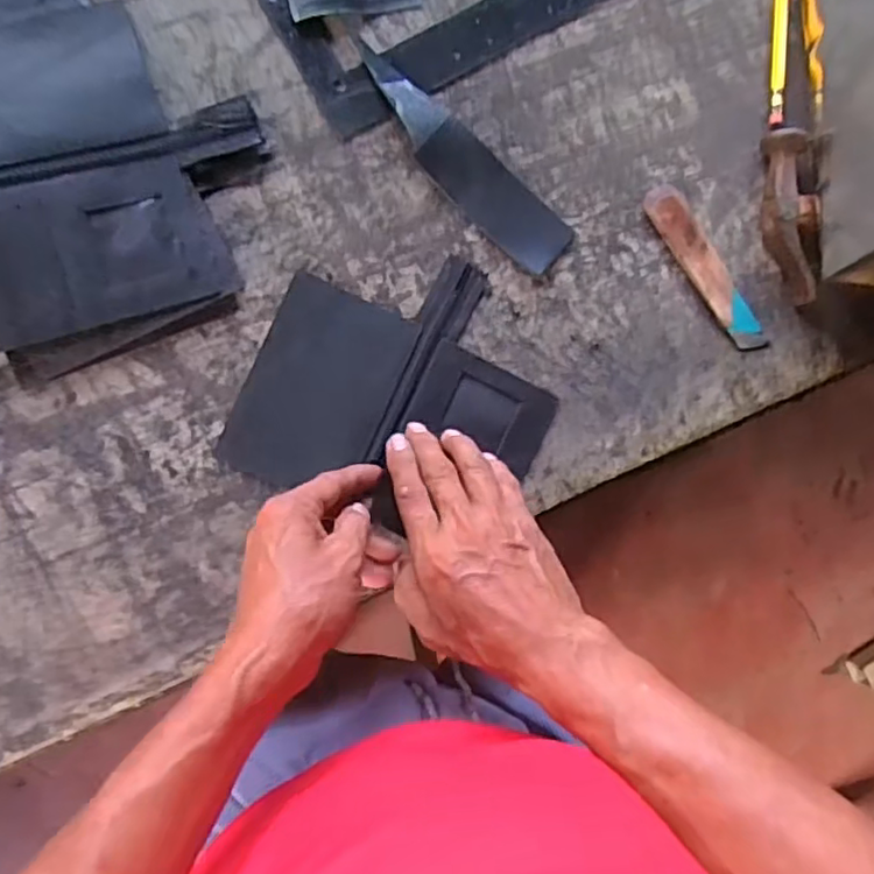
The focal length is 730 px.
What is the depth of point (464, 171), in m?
0.476
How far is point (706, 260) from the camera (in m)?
0.503
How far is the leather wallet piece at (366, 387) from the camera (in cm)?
48.1
